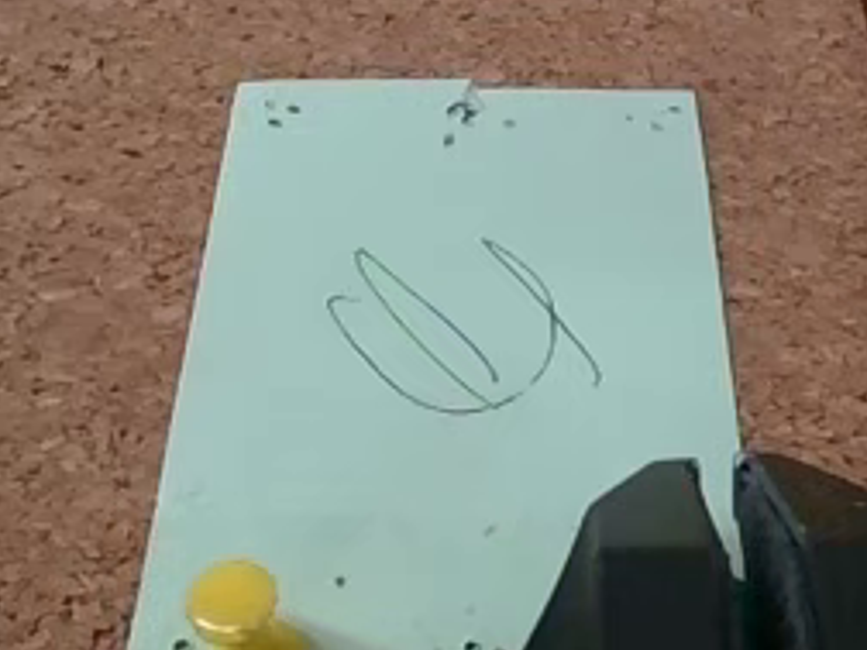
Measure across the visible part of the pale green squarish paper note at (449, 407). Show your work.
Real size ≈ 5.0 cm
Edges: (177, 407), (734, 407)
Size in the image = 734 − 177 = 557 px
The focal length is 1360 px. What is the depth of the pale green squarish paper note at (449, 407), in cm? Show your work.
Distance from the camera = focal length × real size ÷ size in the image = 1360 × 5.0 ÷ 557 = 12.2 cm
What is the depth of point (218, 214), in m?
0.135
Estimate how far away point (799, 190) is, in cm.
14.2
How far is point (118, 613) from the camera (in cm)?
10.7
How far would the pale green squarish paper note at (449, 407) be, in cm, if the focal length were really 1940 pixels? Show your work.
Distance from the camera = focal length × real size ÷ size in the image = 1940 × 5.0 ÷ 557 = 17.4 cm
